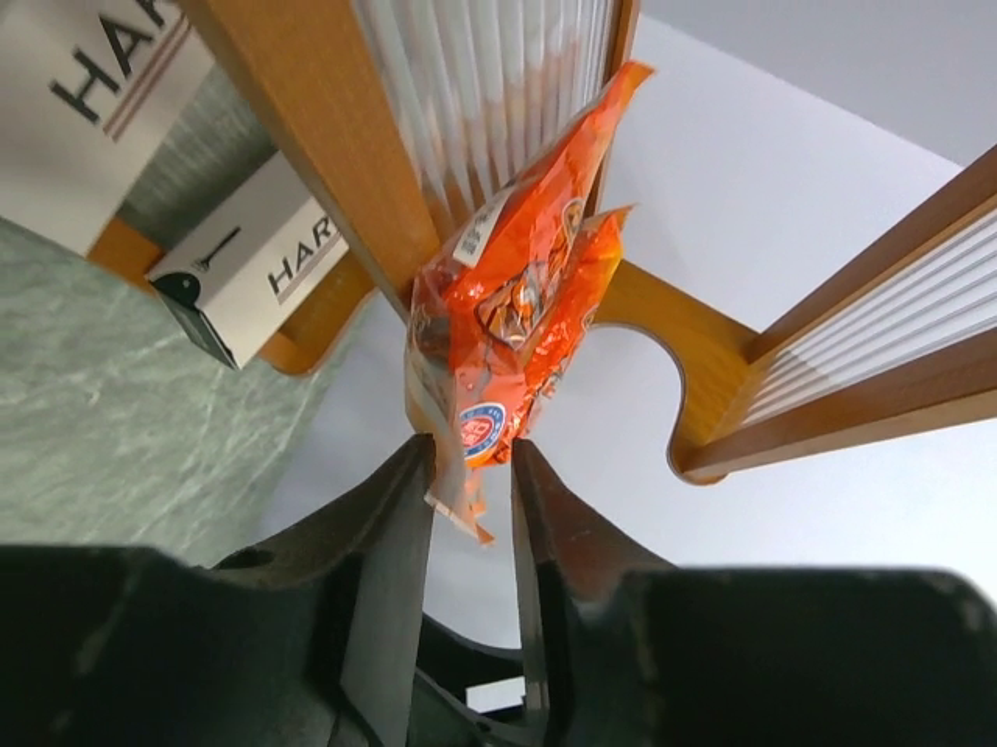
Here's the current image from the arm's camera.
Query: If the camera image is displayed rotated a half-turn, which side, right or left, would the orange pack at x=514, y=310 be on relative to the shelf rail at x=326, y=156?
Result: left
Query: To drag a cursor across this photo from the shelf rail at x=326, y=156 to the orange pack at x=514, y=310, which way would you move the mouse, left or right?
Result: right
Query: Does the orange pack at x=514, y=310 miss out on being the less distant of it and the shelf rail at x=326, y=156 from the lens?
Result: yes
